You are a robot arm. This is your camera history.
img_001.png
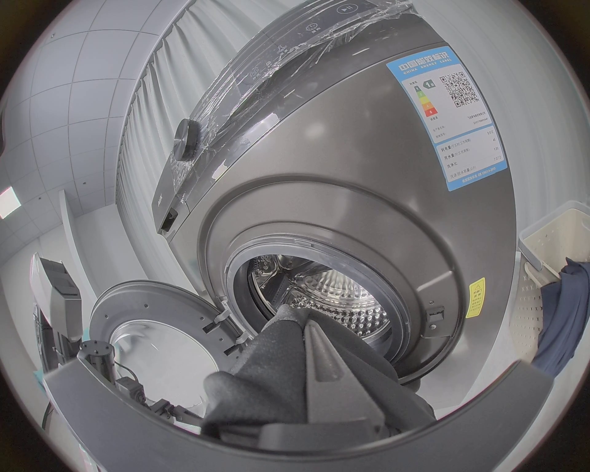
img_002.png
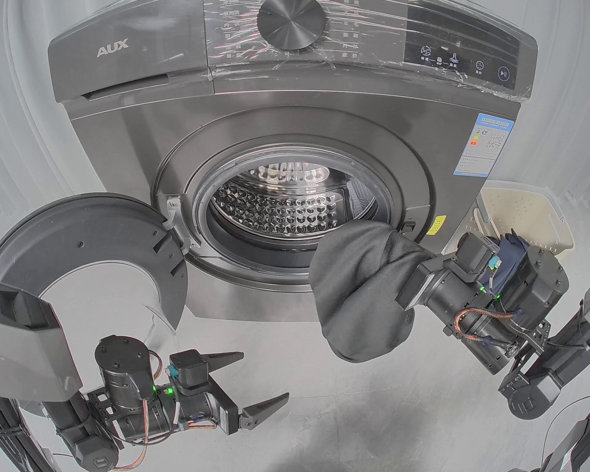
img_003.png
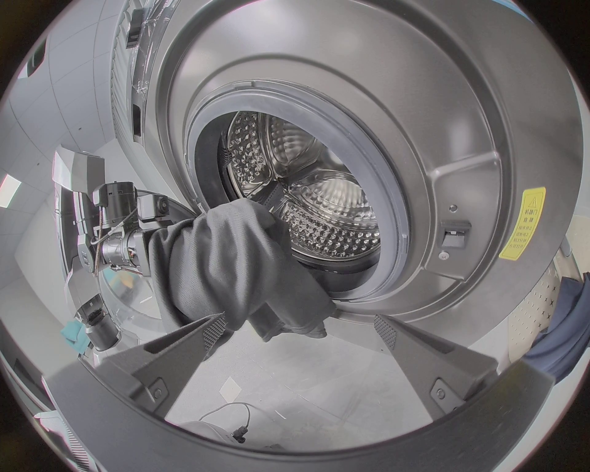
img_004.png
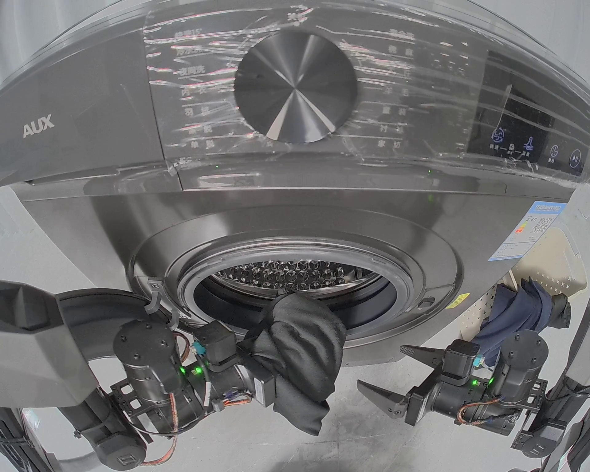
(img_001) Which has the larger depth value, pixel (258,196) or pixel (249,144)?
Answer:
pixel (258,196)
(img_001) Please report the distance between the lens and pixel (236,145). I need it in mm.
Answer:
149
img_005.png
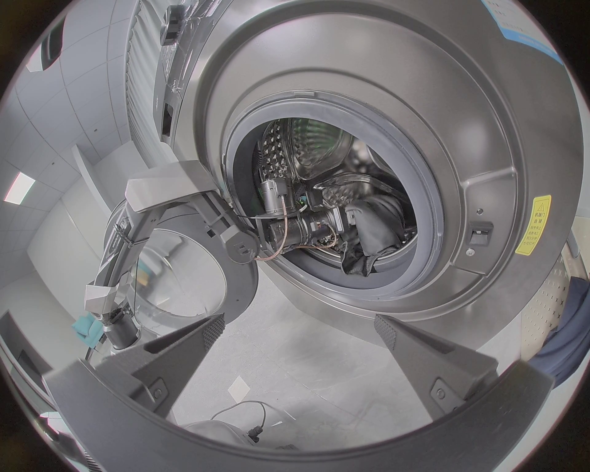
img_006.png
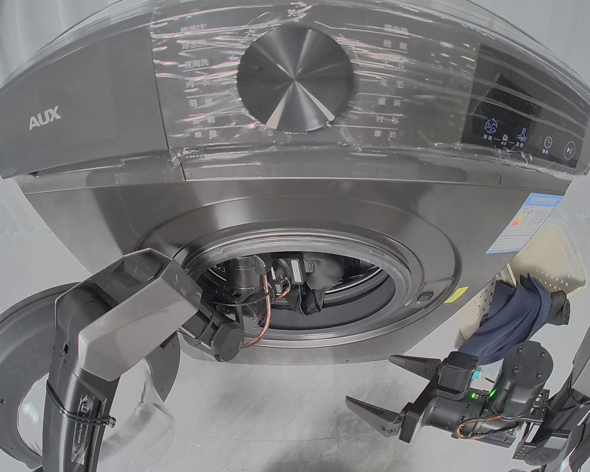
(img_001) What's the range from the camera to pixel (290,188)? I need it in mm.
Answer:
153
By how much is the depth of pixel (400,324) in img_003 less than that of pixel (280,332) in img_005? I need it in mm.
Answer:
530
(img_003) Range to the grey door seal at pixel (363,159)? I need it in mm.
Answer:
84
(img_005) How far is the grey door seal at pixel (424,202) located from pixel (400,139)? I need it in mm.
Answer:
50
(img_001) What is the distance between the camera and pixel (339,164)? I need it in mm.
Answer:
121
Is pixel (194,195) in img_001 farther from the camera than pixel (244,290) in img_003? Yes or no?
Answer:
Yes
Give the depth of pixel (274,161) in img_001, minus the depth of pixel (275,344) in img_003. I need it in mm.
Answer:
-384
